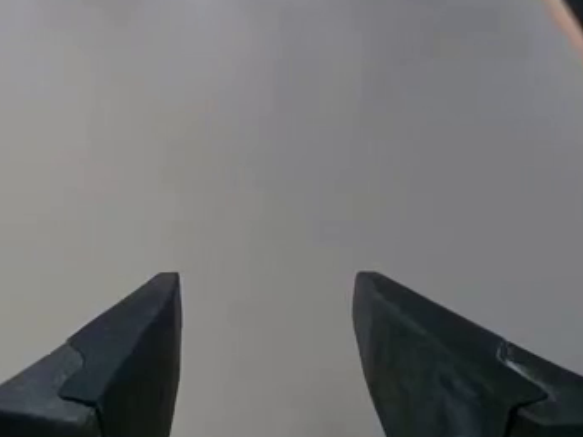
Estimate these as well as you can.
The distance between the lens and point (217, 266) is 27.6 centimeters.
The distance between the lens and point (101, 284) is 26.7 centimeters.
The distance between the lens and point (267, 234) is 28.7 centimeters.
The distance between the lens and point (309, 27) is 36.9 centimeters.
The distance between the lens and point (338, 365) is 25.5 centimeters.
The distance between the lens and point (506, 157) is 32.1 centimeters.
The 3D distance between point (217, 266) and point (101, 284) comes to 6.0 centimeters.
